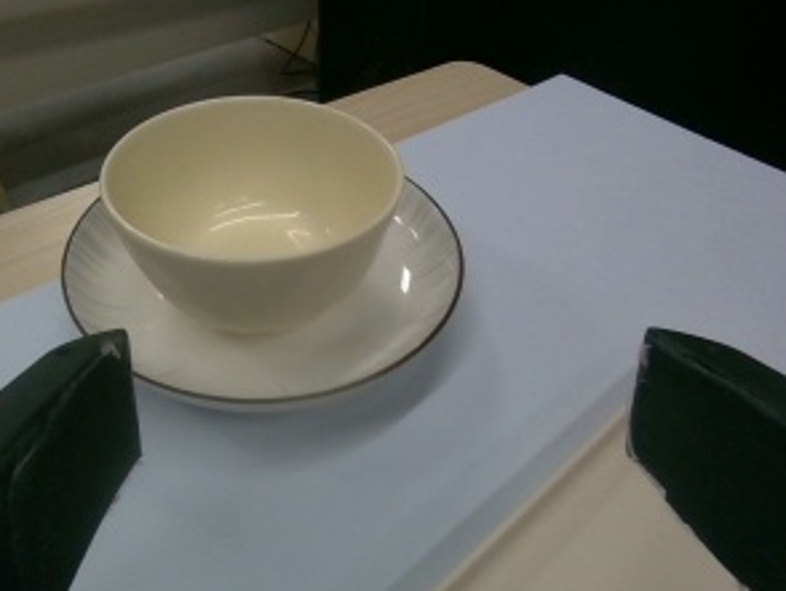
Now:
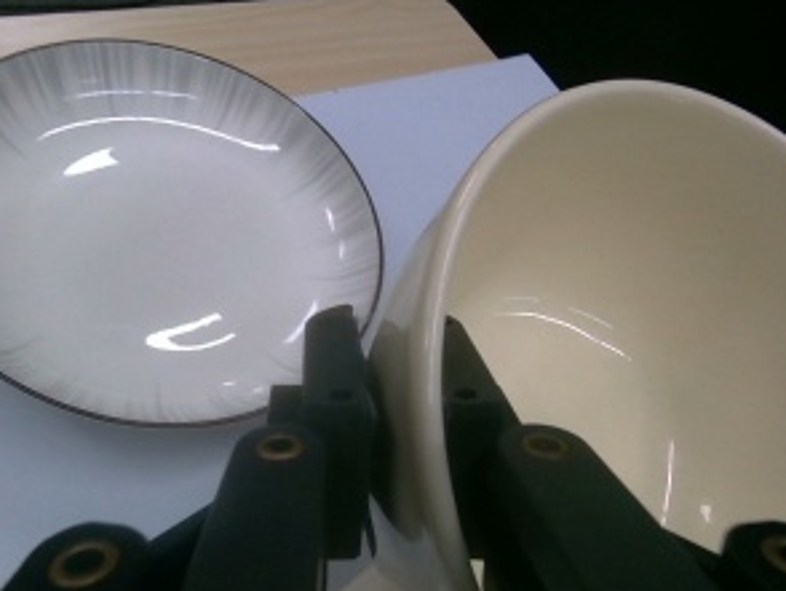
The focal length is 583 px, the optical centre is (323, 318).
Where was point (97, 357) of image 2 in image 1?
[227, 376]
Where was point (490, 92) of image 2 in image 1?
[535, 114]
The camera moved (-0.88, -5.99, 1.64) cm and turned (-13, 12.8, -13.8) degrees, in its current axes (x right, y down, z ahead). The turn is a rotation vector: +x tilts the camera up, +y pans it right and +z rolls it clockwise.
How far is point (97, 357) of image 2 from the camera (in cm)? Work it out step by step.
Same point in image 1: (227, 376)
Lens distortion: small
Without the rotation = (227, 376) rotated by (13, -12.8, 13.8) degrees = (89, 200)
Disparity in y = 200 - 357 = -157 px
Pixels from centre = 200 - 318 = -118 px
Depth = (focal length * move down - pixels from centre * move ahead) / disparity = (583 * (-5.99) - (-118) * 1.64) / (-157) = (-3492.17 - (-193.52)) / (-157) = -3298.65 / (-157) = 21.0 cm
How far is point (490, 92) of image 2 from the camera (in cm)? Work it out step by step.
Same point in image 1: (535, 114)
Lens distortion: small
Without the rotation = (535, 114) rotated by (13, -12.8, 13.8) degrees = (470, 16)
Disparity in y = 16 - 92 = -76 px
Pixels from centre = 16 - 318 = -302 px
Depth = (focal length * move down - pixels from centre * move ahead) / disparity = (583 * (-5.99) - (-302) * 1.64) / (-76) = (-3492.17 - (-495.28)) / (-76) = -2996.89 / (-76) = 39.4 cm
